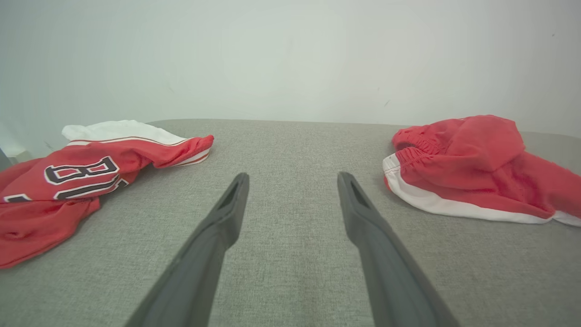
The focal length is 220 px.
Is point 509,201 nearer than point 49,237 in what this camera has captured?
No

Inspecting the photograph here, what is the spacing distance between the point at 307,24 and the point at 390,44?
8.08 inches

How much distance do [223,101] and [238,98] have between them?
0.139 ft

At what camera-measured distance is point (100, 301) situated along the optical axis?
0.539 feet

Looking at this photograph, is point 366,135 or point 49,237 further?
point 366,135

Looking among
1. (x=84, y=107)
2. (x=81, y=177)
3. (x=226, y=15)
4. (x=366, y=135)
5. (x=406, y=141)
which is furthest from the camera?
(x=84, y=107)

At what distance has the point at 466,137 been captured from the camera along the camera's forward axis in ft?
0.737

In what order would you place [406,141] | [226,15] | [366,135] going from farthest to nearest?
[226,15] > [366,135] > [406,141]

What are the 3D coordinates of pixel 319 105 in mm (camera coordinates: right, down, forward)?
(82, -186, 603)

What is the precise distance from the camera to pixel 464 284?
17.8 cm

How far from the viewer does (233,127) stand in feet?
1.370

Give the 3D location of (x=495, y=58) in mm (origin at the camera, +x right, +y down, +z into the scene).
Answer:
(523, -292, 527)

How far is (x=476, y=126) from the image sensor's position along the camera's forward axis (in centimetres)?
22.7

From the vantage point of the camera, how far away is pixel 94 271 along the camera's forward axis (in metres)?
0.182

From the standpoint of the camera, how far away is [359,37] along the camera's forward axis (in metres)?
0.516

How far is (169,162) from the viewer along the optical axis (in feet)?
0.903

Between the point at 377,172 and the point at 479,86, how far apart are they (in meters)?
0.530

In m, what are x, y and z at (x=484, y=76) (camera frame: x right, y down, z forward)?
(0.511, -0.254, 0.551)

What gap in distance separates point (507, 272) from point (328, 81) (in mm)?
513

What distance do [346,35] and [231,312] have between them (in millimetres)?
584

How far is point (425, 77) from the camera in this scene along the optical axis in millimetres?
559

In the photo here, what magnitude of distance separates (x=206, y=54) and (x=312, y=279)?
1.881ft
